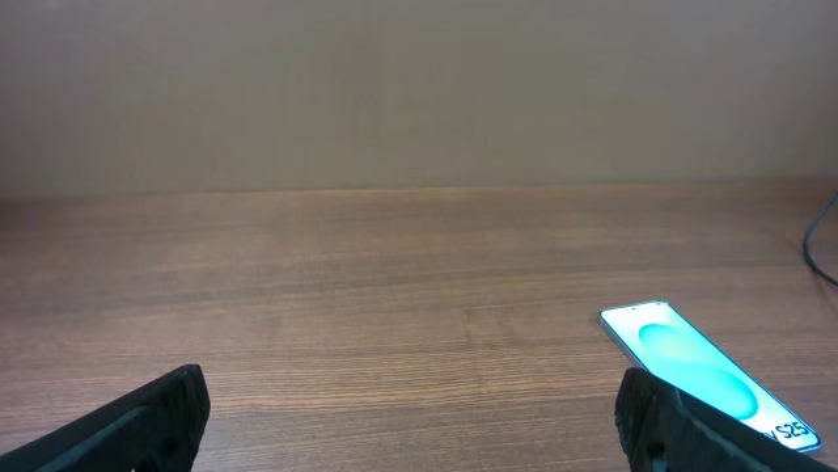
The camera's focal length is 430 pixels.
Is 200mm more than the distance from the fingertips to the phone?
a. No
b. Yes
a. No

